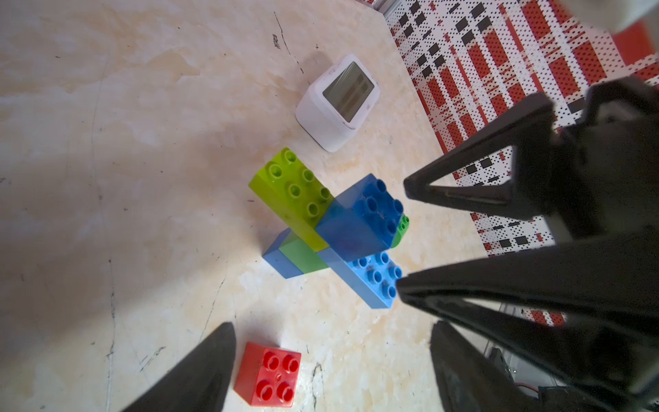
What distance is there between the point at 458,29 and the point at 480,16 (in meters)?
0.043

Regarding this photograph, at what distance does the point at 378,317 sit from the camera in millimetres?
286

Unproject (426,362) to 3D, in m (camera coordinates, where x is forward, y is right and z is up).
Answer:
(0.315, 0.128, -0.203)

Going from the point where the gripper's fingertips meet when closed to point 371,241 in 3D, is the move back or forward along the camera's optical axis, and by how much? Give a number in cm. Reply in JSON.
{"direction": "forward", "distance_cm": 3.3}

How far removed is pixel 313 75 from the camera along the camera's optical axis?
1.134 feet

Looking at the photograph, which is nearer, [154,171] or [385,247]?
[385,247]

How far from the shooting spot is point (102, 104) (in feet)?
0.586

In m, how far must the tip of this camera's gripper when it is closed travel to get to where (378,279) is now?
0.079

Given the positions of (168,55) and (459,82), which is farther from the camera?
(459,82)

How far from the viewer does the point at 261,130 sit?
0.261 m

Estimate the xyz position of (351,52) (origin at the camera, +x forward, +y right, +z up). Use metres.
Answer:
(0.432, 0.035, 0.265)

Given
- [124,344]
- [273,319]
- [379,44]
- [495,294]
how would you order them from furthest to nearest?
[379,44] > [273,319] > [124,344] > [495,294]

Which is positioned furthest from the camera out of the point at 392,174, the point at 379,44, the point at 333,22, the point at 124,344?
the point at 379,44

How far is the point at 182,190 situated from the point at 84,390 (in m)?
0.129

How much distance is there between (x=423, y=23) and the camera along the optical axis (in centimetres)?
56.4

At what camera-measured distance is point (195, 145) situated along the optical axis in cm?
21.2

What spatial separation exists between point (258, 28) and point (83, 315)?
0.327 metres

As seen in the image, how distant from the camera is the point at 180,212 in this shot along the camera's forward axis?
0.190m

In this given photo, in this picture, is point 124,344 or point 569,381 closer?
point 569,381

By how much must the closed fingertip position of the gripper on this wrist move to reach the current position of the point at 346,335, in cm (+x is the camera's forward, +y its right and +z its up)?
(15.7, 1.6, -8.4)

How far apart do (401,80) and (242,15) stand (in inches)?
14.14

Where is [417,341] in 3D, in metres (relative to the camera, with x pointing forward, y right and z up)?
(0.317, 0.117, -0.177)

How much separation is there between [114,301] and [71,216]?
2.33 inches

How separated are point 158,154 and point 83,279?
0.095 meters

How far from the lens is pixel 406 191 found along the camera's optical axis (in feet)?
0.499

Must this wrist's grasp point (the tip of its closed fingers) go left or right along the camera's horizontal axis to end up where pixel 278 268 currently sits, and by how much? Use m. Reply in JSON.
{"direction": "left", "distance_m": 0.051}

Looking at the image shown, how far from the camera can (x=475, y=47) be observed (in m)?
0.506
